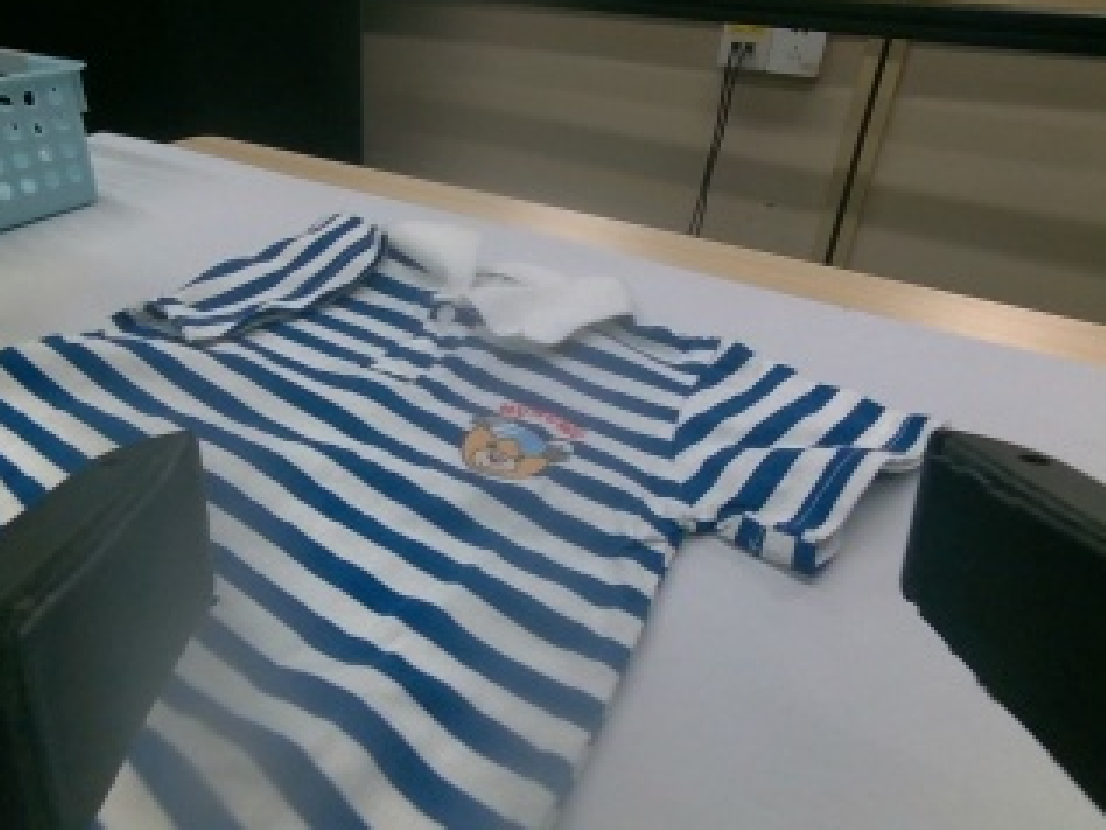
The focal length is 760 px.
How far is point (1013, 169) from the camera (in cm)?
118.5
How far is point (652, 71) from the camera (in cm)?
137.5
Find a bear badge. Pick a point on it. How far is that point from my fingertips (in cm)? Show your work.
Where the fingertips would meet: at (549, 452), depth: about 11.2 cm
Bear badge: at (512, 446), depth: about 27.3 cm
Forward = object depth - fingertip depth = 27.3 - 11.2 = 16.1 cm
Right of the fingertips: about 0.0 cm
Down from the fingertips: about 0.7 cm
Total distance = sqrt(forward^2 + right^2 + down^2) = sqrt(16.1^2 + 0.0^2 + 0.7^2) = 16.1 cm
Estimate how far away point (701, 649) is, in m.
0.20
